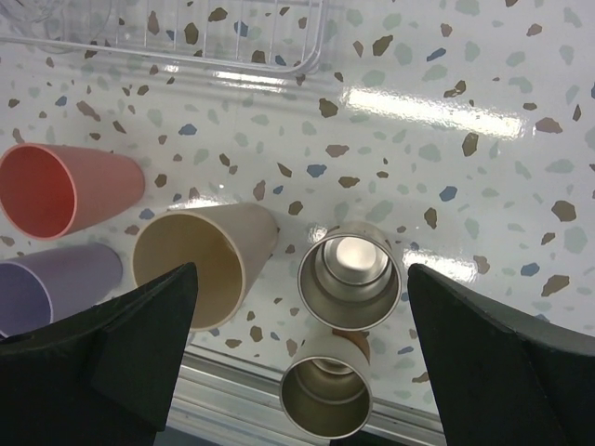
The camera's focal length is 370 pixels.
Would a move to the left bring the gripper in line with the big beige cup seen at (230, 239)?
yep

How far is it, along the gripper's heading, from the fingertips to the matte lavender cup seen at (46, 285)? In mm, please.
77 mm

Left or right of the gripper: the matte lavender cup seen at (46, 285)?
left

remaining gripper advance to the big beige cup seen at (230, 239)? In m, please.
0.063 m

